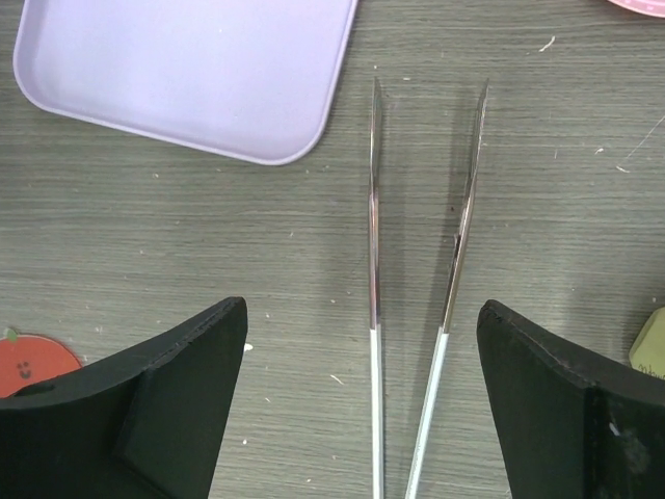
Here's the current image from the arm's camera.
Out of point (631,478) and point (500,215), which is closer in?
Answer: point (631,478)
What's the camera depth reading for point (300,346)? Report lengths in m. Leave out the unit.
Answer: 0.296
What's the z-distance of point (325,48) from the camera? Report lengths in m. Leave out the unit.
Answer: 0.290
